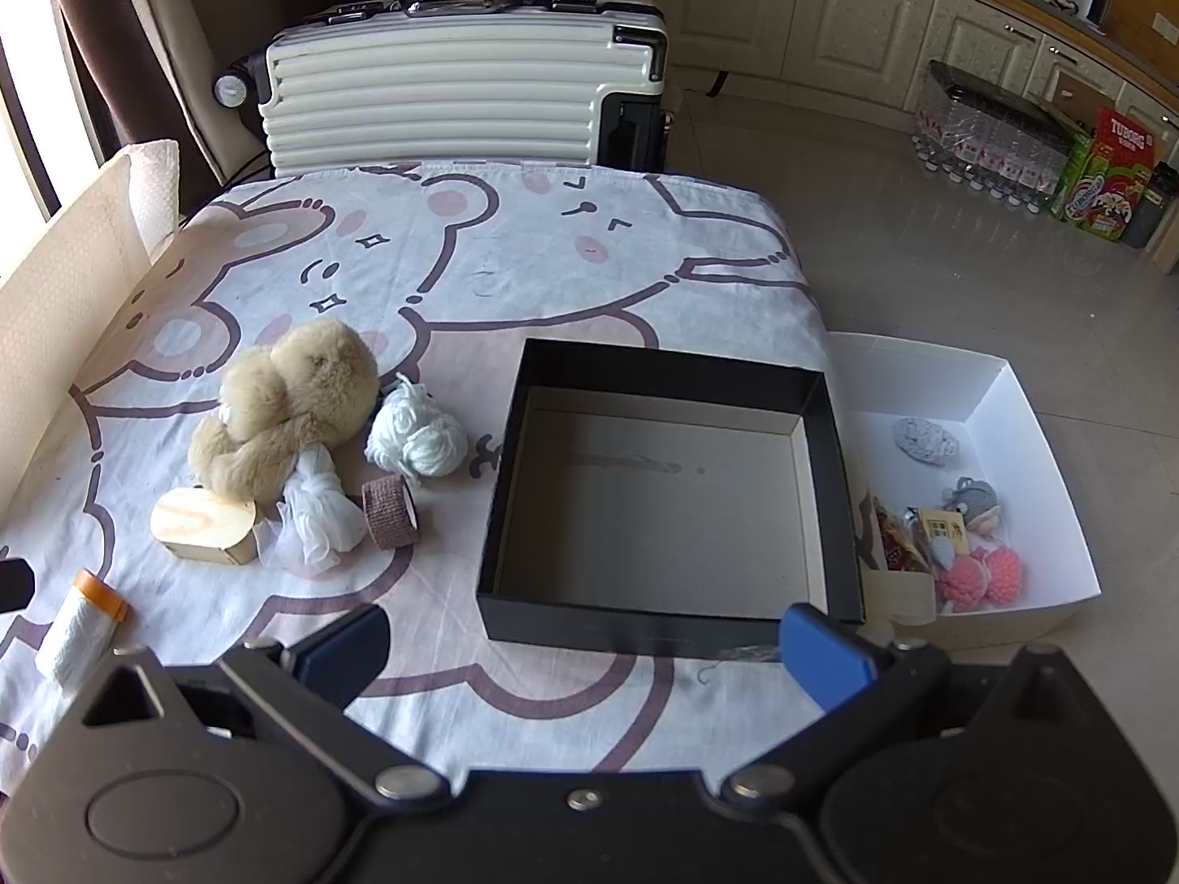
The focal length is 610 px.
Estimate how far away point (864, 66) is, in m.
1.168
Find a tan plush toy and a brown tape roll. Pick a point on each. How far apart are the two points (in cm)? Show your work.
Tan plush toy: pixel (304, 389), depth ≈ 35.8 cm
Brown tape roll: pixel (385, 499), depth ≈ 33.9 cm
Offset across the image ≈ 9.4 cm
Depth offset = 35.8 - 33.9 = 1.9 cm
Distance = sqrt(offset across the image^2 + depth offset^2) = sqrt(9.4^2 + 1.9^2) = 9.6 cm
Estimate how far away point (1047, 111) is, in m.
1.037
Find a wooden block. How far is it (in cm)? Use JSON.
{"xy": [192, 521], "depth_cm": 34.3}
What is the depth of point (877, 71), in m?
1.172
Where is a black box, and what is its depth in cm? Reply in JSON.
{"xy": [669, 499], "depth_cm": 39.6}
